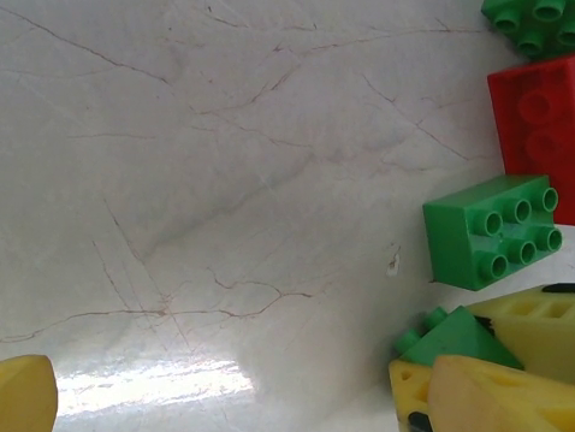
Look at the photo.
[INFO] the red block forward distance from tips along the gripper's pointing direction: 10.3 cm
[INFO] the green sloped brick @ (456,337) forward distance from tips along the gripper's pointing direction: 6.3 cm
[INFO] the square green brick @ (492,229) forward distance from tips along the gripper's pointing direction: 7.7 cm
[INFO] the green sloped brick @ (456,337) left/right from fingers: right by 7.8 cm
[INFO] lateral move to align with the square green brick @ (492,229): right by 8.9 cm
